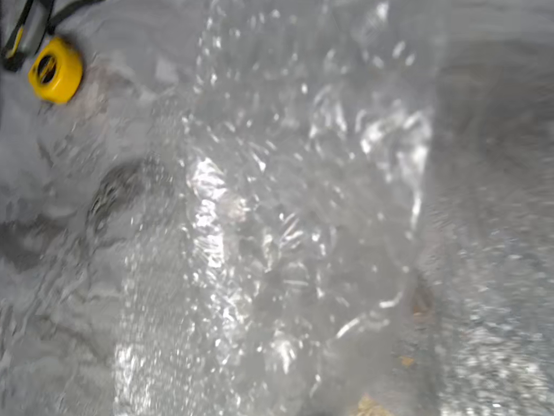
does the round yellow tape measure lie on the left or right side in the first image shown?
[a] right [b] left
b
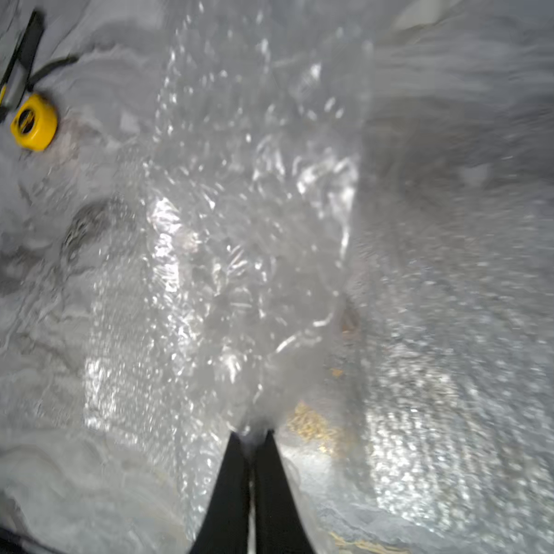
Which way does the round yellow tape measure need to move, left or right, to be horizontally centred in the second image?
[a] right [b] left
a
